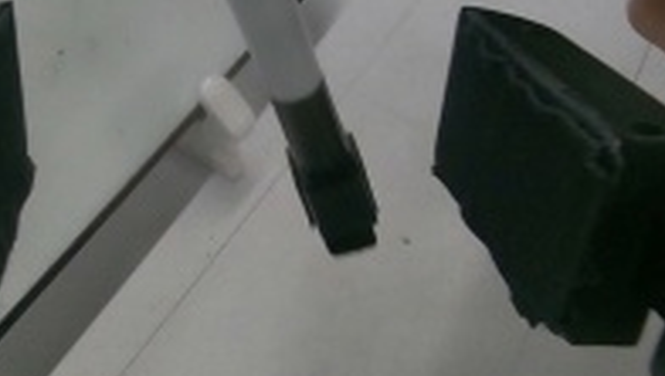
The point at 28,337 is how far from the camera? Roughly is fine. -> About 8 inches
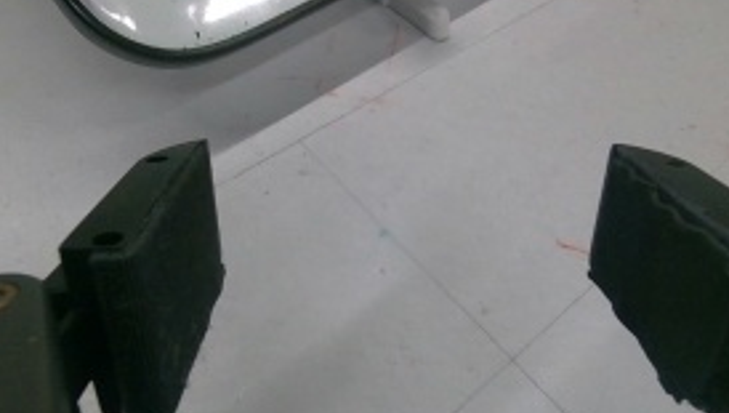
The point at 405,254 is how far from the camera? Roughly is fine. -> About 7 inches
